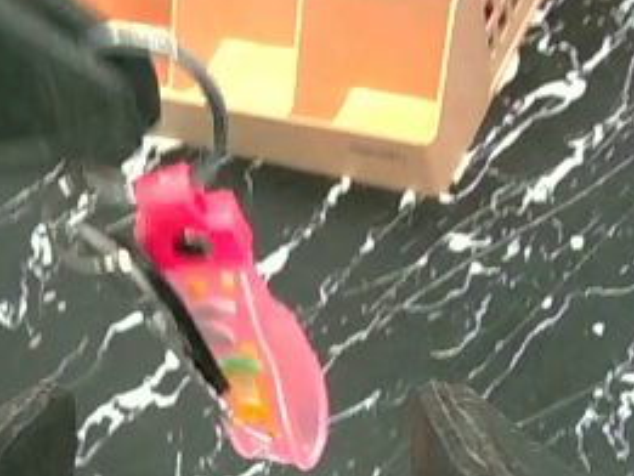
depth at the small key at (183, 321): 0.174m
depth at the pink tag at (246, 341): 0.181m
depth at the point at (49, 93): 0.147m
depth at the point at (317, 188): 0.522m
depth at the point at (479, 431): 0.116m
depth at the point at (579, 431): 0.402m
